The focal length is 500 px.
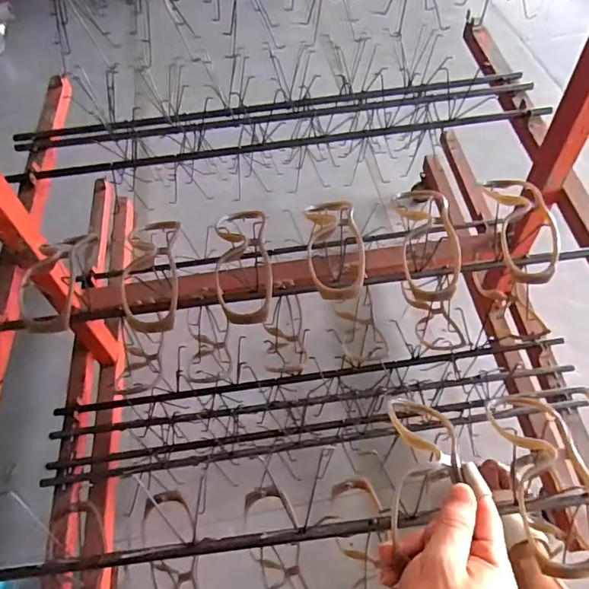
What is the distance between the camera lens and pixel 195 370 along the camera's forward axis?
0.69m

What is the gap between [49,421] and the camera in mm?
864

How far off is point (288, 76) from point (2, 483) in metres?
0.77

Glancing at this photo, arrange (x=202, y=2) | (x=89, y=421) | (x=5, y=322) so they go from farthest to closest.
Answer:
1. (x=89, y=421)
2. (x=202, y=2)
3. (x=5, y=322)

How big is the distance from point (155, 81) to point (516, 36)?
125.1 cm

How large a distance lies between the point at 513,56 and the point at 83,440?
1.55 m

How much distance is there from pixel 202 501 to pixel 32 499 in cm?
30.6

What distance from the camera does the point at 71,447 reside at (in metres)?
0.72

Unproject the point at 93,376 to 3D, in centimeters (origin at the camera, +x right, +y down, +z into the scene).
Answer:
(-32.0, 13.0, 79.0)

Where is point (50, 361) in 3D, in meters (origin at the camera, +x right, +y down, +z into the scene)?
(-0.425, 0.117, 0.867)

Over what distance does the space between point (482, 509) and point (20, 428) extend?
766mm

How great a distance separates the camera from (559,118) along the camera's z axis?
572 mm

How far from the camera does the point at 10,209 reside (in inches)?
22.40

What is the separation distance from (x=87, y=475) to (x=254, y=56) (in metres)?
0.64

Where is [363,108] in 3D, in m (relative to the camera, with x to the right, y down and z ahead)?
(0.102, -0.275, 0.735)

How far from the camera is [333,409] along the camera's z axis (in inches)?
31.11

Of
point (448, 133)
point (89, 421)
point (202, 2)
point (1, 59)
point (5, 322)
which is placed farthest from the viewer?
point (1, 59)

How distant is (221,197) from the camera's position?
766 mm

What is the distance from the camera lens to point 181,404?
795mm

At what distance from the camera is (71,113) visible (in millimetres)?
813

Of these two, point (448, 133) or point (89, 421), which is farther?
point (448, 133)

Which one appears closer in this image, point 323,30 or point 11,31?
point 323,30
